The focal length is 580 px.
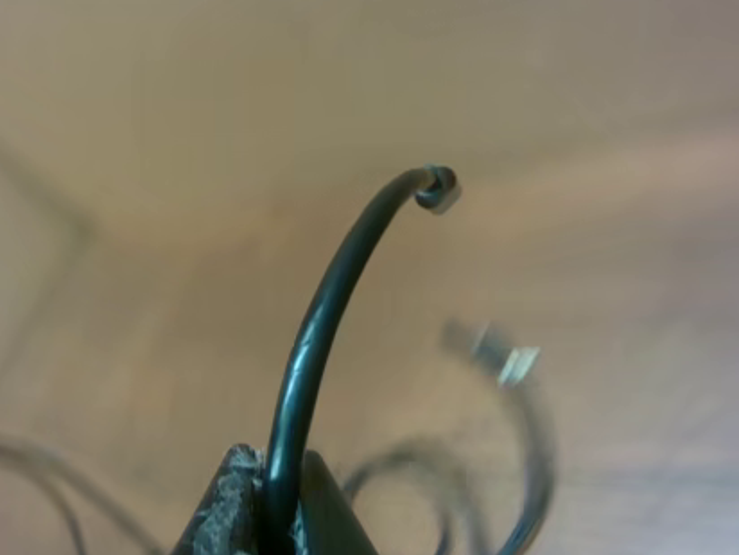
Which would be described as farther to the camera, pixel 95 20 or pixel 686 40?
pixel 95 20

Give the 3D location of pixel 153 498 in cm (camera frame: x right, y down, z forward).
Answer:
(-21.6, 22.1, 56.1)

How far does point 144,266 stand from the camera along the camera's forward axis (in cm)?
85.8

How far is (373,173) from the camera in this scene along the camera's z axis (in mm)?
627

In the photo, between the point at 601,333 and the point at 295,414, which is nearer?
the point at 295,414

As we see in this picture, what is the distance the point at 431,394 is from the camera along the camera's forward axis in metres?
0.470

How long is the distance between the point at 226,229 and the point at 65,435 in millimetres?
343

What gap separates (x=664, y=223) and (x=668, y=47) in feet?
0.402

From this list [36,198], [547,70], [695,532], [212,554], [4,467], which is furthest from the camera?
[36,198]

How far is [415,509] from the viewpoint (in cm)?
42.2

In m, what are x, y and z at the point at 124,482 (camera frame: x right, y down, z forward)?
(-0.263, 0.220, 0.598)

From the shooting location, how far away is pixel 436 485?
0.424 metres

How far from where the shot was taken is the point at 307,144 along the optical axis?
0.621 meters

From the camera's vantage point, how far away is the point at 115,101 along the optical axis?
66.4 centimetres

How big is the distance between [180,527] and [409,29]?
0.480 metres

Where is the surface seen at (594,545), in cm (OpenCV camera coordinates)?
(12.7, 15.4, 35.7)

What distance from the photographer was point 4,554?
635 mm

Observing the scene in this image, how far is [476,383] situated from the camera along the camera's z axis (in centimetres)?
45.5

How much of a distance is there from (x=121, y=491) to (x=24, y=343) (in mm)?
496

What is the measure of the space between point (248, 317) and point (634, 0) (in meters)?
0.455

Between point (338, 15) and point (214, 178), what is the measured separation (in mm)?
312

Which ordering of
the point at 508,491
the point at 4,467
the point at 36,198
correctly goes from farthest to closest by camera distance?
the point at 36,198 → the point at 4,467 → the point at 508,491

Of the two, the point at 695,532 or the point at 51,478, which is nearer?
the point at 695,532
